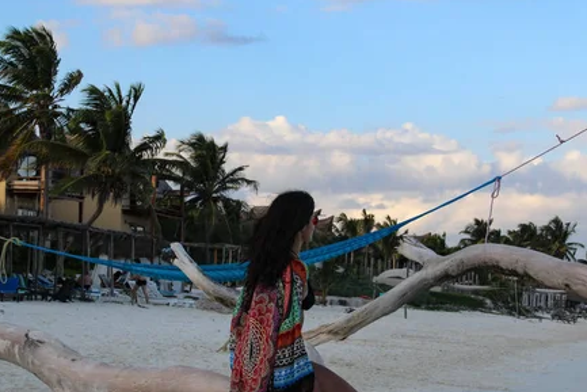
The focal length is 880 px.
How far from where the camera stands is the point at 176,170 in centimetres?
3186

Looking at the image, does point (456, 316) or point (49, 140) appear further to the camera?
point (456, 316)

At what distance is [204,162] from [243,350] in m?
29.1

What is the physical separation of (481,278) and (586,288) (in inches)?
2164

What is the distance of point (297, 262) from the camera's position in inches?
106

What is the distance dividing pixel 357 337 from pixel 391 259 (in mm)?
31649

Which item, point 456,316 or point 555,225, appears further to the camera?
point 555,225

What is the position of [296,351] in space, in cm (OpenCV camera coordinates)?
(1, 47, 266)

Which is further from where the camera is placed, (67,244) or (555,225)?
(555,225)

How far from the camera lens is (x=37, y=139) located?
79.4 ft

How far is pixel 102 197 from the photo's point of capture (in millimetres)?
24317

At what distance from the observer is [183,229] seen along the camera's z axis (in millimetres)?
29199

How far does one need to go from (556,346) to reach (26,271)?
1305 centimetres

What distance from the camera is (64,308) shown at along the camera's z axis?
16453 mm

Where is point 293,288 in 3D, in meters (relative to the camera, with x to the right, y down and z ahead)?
(0.00, 0.28, 2.67)

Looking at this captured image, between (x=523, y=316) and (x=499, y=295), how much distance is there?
9.82 ft

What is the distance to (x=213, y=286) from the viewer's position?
5107mm

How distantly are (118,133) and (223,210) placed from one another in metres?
8.67

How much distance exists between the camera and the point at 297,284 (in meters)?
2.68

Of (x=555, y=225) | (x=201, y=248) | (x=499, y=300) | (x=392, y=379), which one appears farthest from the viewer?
(x=555, y=225)

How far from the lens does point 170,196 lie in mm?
33452

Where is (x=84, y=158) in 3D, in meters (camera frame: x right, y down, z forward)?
(-5.68, -1.03, 24.11)

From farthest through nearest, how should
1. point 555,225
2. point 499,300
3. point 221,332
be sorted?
point 555,225 → point 499,300 → point 221,332
